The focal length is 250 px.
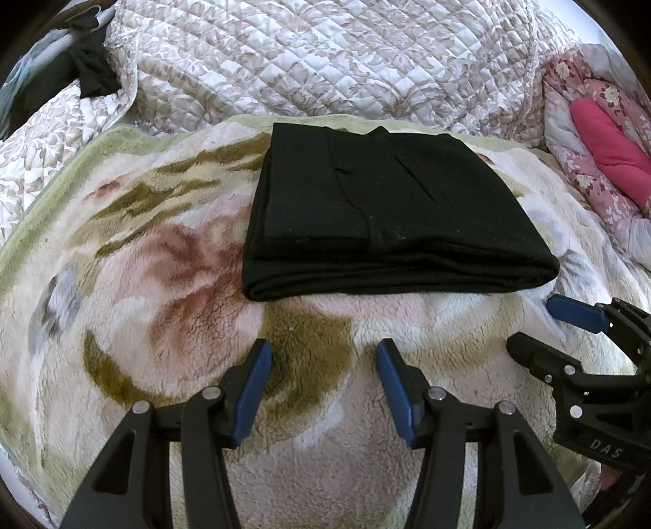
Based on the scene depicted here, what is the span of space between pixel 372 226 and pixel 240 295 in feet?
0.283

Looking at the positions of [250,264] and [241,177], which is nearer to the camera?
[250,264]

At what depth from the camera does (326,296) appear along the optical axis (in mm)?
135

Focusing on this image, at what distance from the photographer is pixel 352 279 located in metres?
0.130

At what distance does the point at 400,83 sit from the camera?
301 millimetres

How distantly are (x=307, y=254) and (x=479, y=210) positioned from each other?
13.2 centimetres

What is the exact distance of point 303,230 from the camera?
116 millimetres

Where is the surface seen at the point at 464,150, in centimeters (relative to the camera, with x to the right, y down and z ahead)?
(14.7, -13.2, 20.2)

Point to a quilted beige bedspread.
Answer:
(326, 61)

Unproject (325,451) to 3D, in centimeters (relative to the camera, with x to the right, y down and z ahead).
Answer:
(0.2, 7.4, 8.9)

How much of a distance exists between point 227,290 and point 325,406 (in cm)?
9.3

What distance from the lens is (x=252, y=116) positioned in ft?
0.965

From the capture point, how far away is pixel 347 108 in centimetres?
33.7

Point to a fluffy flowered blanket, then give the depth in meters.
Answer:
(163, 326), 0.133 meters

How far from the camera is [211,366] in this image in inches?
4.62

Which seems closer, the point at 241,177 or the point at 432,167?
the point at 432,167

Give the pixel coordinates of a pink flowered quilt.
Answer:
(602, 163)

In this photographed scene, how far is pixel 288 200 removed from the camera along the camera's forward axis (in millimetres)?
137

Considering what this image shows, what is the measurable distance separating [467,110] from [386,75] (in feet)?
0.578

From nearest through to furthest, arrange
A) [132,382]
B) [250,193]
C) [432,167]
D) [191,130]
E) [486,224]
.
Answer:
1. [132,382]
2. [486,224]
3. [432,167]
4. [250,193]
5. [191,130]
